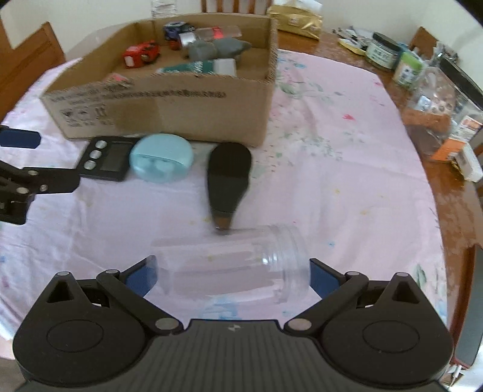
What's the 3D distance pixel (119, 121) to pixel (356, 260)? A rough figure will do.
256 millimetres
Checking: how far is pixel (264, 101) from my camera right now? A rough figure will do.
160 millimetres
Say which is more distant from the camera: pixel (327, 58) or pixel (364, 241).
Pixel (327, 58)
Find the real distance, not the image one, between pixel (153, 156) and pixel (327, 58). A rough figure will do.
385 millimetres
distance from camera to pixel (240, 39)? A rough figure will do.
304 millimetres
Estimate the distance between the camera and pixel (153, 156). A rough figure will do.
183 millimetres
